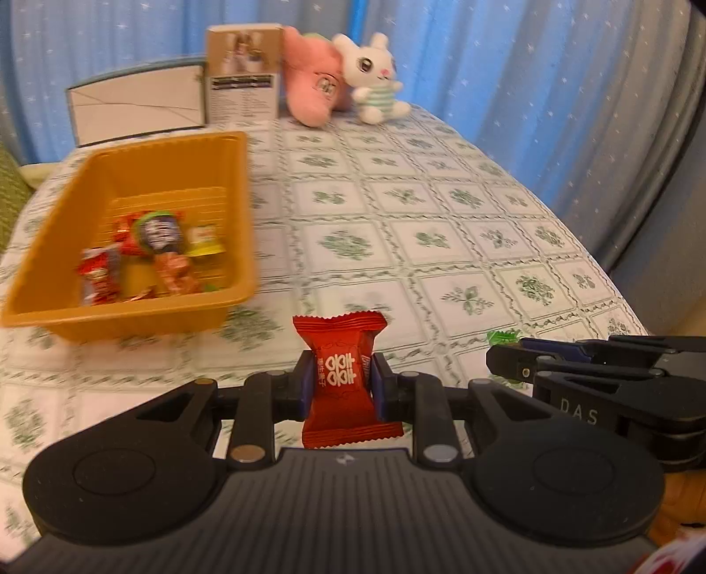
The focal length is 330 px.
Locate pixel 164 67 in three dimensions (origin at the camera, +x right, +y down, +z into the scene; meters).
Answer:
(-0.304, -0.357, 0.410)

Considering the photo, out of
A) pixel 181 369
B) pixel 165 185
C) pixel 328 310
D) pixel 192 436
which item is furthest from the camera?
pixel 165 185

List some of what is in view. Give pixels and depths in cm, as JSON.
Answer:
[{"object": "orange basket", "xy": [146, 315], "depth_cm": 17.4}, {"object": "red candy", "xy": [341, 379], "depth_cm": 13.1}]

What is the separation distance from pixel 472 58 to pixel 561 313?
2.486 feet

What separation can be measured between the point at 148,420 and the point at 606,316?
443mm

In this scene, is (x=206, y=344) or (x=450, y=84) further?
(x=450, y=84)

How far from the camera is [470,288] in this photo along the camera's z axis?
1.027 ft

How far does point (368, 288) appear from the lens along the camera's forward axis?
29.5 cm

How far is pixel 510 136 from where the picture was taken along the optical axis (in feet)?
2.717

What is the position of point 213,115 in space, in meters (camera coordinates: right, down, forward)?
(-0.241, -0.302, 0.519)

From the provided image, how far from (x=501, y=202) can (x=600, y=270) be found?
7.35 inches

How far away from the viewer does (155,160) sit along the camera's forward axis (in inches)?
13.24

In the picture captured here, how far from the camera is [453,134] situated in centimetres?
62.2

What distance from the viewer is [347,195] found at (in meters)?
0.396

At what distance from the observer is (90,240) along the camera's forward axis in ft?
0.921

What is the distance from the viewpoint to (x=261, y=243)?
320 millimetres

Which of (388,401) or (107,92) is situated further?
(107,92)

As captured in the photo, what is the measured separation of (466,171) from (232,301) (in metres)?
0.448
